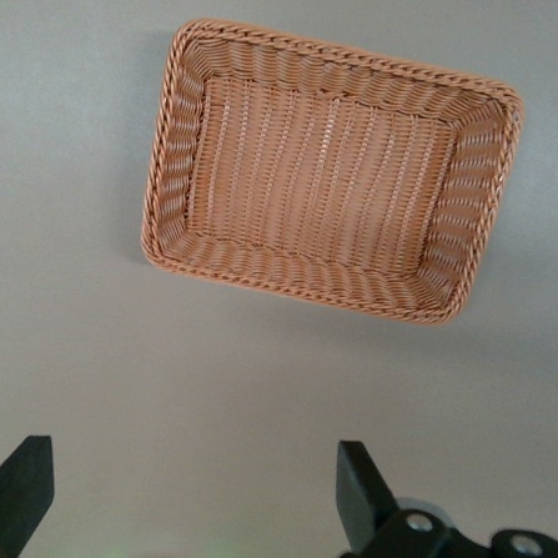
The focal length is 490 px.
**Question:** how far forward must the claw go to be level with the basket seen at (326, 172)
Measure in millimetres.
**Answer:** 382 mm

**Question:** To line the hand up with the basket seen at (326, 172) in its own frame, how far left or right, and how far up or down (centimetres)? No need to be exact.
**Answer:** 12 cm to the right and 15 cm up

